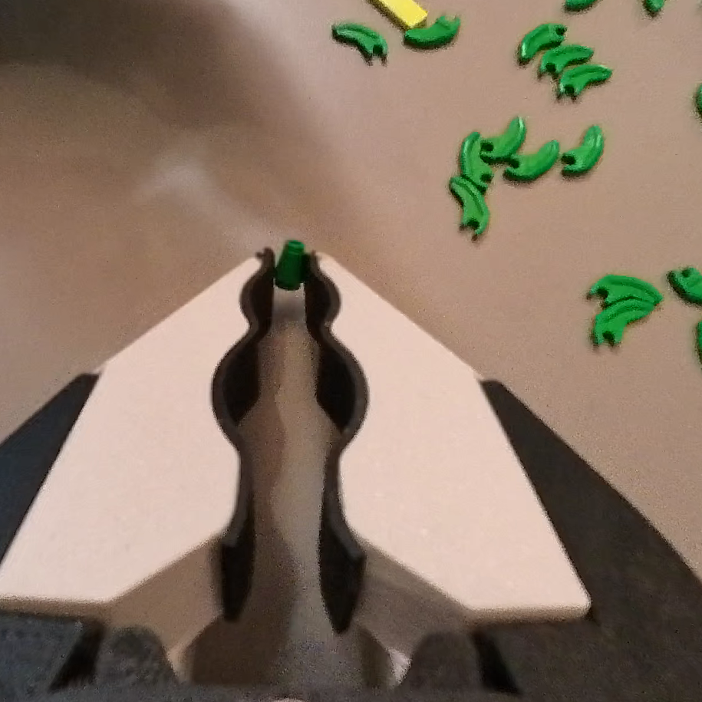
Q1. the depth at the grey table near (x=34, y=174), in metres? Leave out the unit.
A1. 0.165

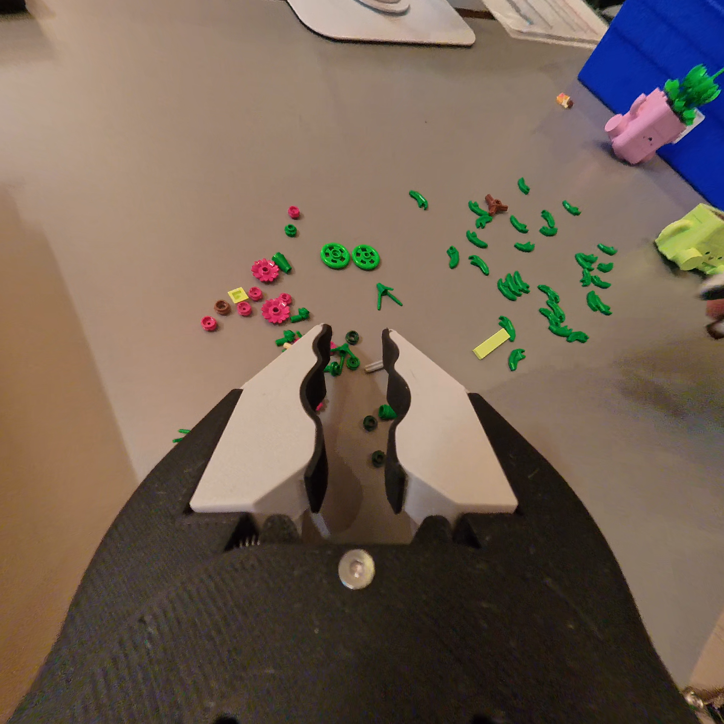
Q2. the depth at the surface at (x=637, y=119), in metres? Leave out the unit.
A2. 0.320

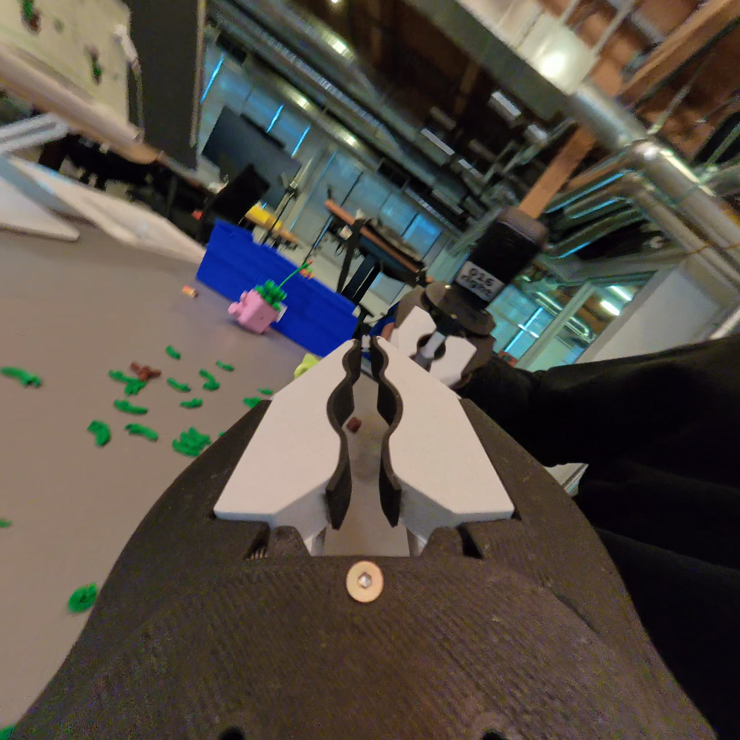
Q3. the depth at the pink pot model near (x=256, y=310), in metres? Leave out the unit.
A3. 0.456

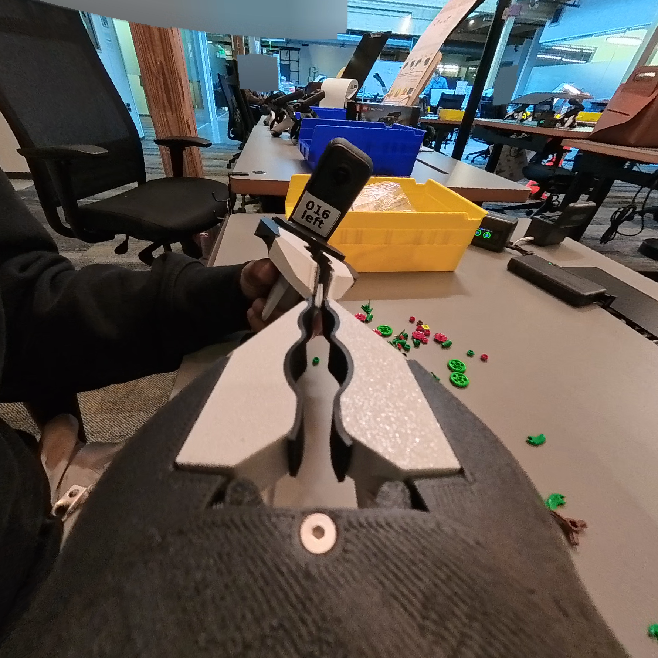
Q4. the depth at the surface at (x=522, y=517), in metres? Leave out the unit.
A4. 0.057

